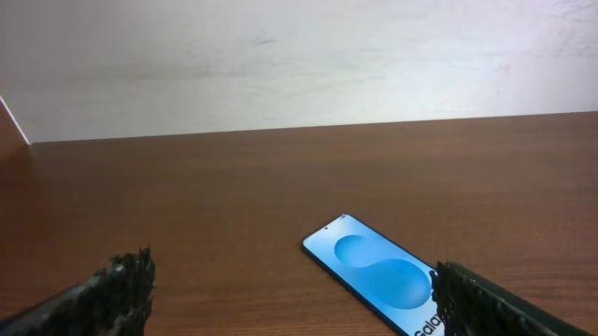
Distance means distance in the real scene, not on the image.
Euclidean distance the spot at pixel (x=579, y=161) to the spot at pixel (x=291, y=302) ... 48.8 centimetres
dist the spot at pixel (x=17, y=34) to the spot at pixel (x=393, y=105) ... 70.4 centimetres
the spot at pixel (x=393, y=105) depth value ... 61.0 centimetres
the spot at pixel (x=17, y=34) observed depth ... 53.5 centimetres
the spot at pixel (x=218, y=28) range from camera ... 53.5 centimetres
